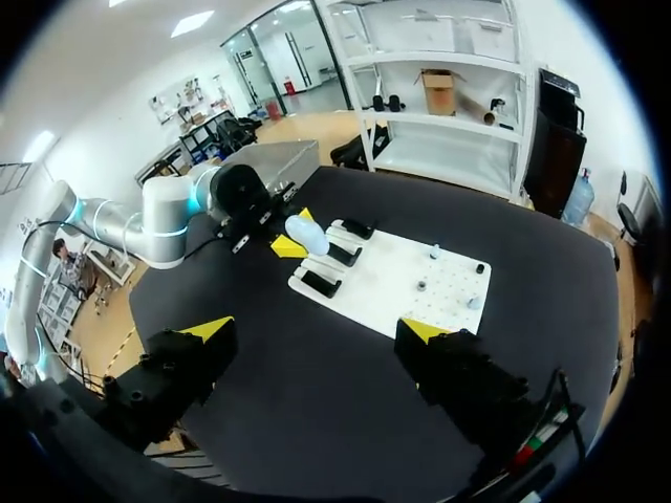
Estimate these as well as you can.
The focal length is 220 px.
Comparing how far the point at (249, 376) and the point at (412, 231) are from the camera, the nearer is the point at (249, 376).
Comparing how far the point at (392, 250) and the point at (293, 61) are from the camera, the nearer is the point at (392, 250).
Comparing how far the point at (278, 101) and the point at (340, 214) are from the camera, the nearer is the point at (340, 214).
The direct distance between the point at (412, 231) and the point at (305, 101) works out to 4477 mm.
In camera coordinates, the point at (305, 101) has a depth of 3779 mm.
The straight-line distance between the point at (392, 250) and the point at (340, 214) is 146 mm.
